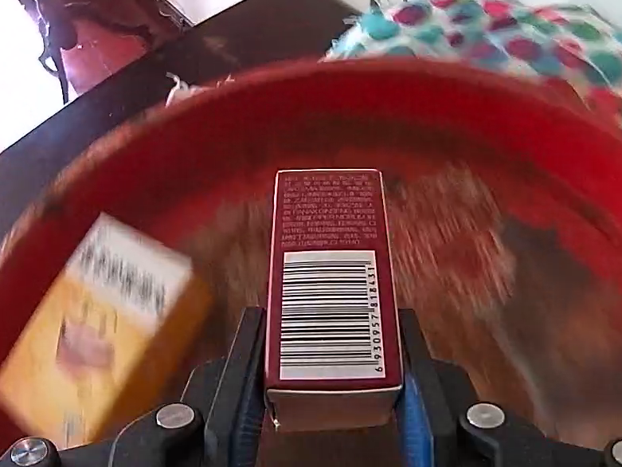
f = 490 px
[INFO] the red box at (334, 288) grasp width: 2.8 centimetres
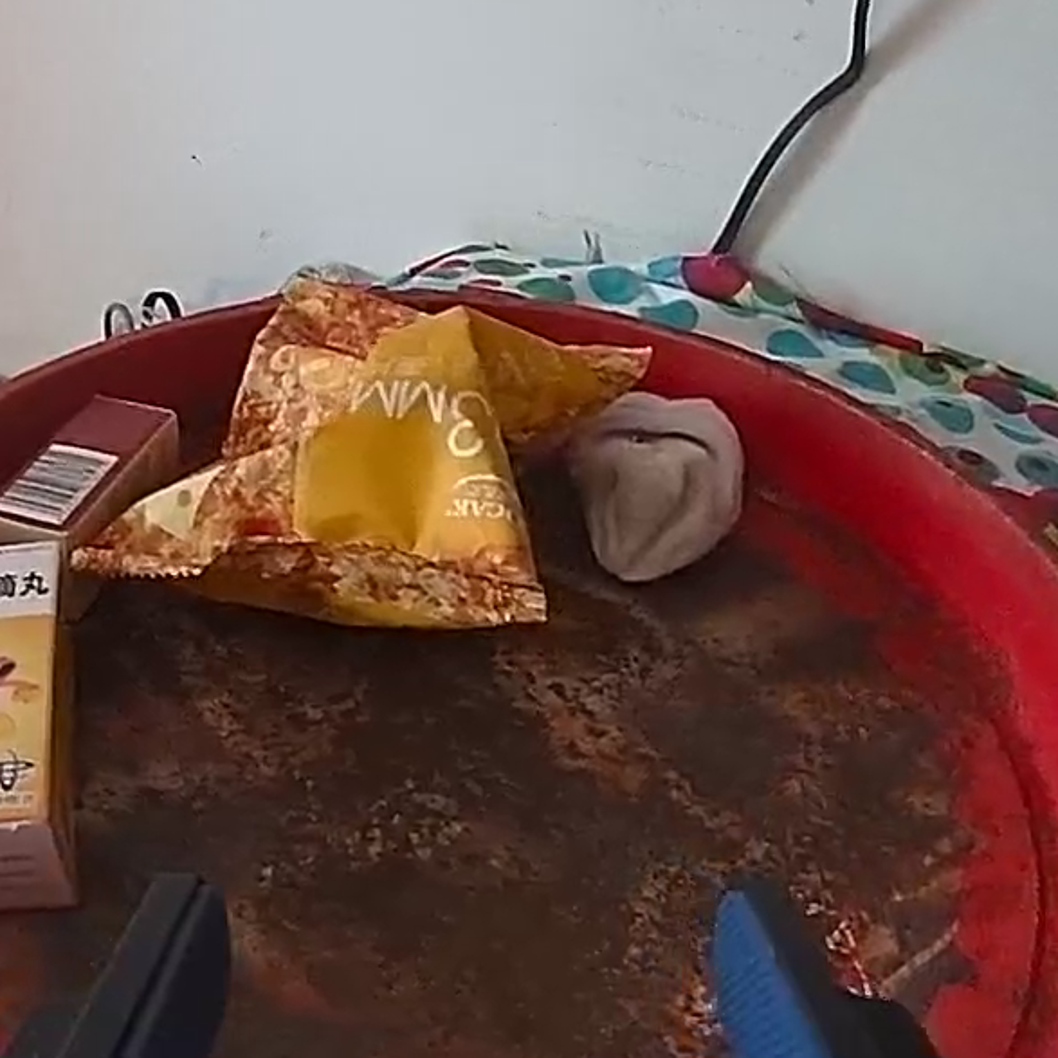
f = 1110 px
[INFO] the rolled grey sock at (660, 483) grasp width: 4.9 centimetres
